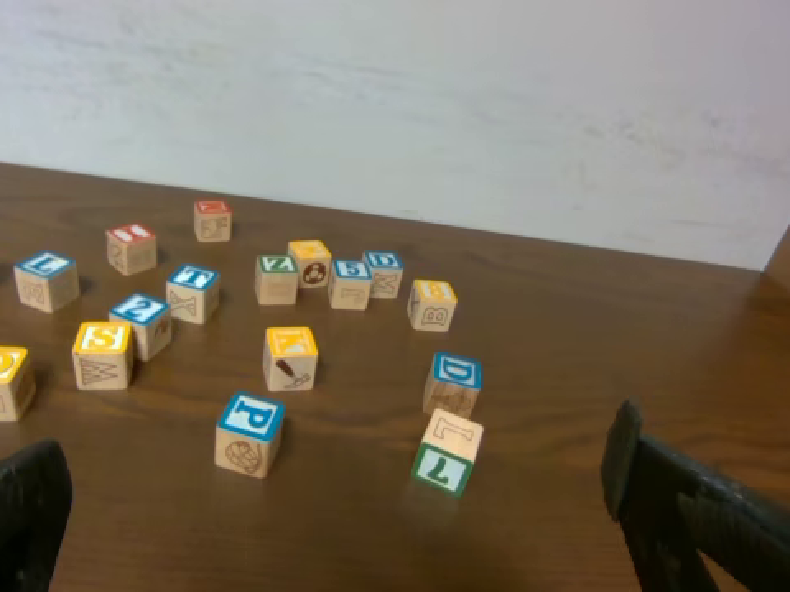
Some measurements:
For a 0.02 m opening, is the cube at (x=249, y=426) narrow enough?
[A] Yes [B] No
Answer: B
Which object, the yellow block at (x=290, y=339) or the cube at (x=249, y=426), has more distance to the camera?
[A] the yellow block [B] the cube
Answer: A
